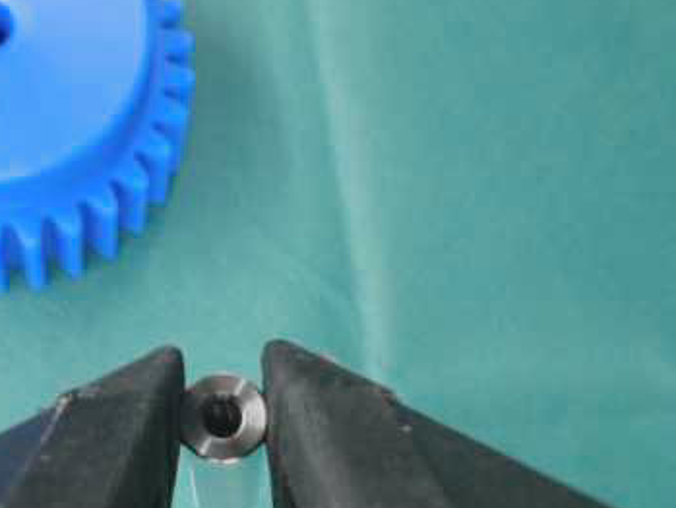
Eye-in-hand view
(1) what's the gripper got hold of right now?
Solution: it's holding a small round silver metal piece with a hole in its end.
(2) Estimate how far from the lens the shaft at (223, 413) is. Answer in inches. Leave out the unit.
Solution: 6.1
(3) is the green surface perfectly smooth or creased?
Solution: creased
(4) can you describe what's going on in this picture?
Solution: two dark gripper fingers are pinching a round metal part at the bottom of the view. a blue toothed gear is partly in view at the top left, and everything is over a plain green surface with a faint crease running down it.
